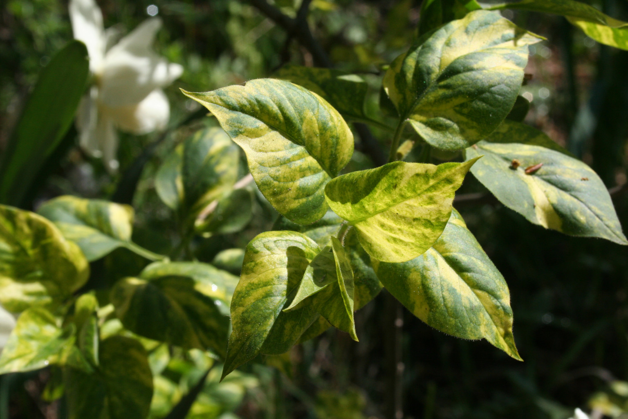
At what distance from the camera does the point at x=505, y=143 appear in m? Number only.
=> 0.288
Note to self: check how much farther the point at x=155, y=314 is from the camera than the point at x=475, y=312. Give it in m. Number only.
=> 0.091
How far back from the lens is the green leaf at x=284, y=141 in m? Number only.
=> 0.237
depth of the point at x=402, y=79
Give it in m. Number only.
=> 0.272
